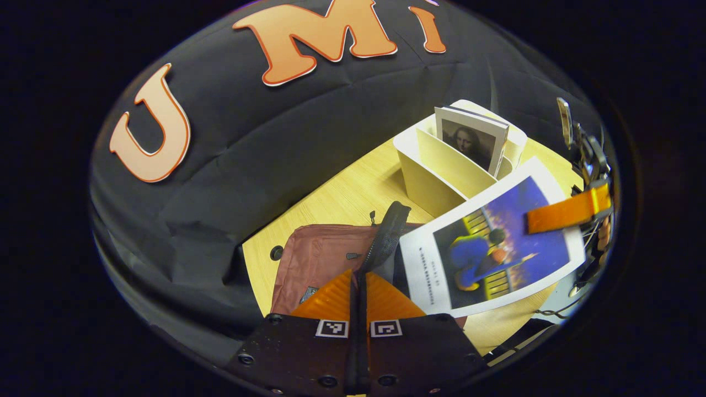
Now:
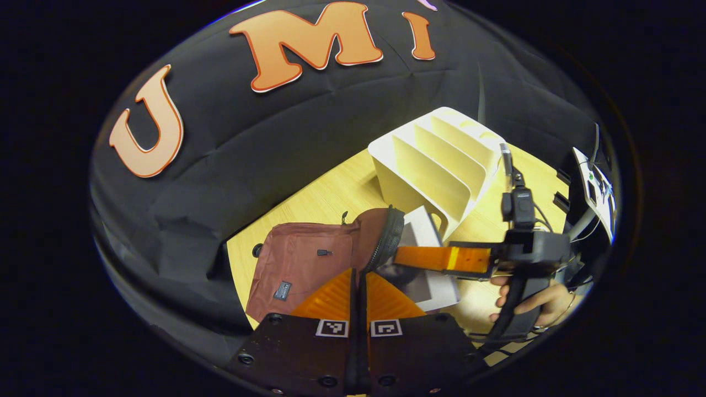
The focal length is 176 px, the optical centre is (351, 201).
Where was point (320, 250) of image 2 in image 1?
[349, 253]
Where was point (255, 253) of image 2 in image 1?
[273, 256]
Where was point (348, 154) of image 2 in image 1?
[365, 150]
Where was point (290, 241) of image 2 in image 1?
[316, 244]
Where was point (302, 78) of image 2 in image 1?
[317, 71]
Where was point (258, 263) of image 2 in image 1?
[280, 268]
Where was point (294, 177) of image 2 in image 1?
[312, 175]
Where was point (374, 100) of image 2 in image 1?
[390, 93]
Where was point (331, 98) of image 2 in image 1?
[348, 91]
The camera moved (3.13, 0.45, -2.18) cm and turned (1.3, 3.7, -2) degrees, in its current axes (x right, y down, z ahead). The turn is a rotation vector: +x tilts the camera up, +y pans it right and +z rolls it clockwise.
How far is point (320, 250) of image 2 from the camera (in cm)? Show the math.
Same point in image 1: (349, 253)
Lens distortion: too large to triangulate
Depth by eye: about 34.7 cm
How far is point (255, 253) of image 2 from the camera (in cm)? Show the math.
Same point in image 1: (273, 256)
Lens distortion: too large to triangulate
Depth by eye: about 46.2 cm
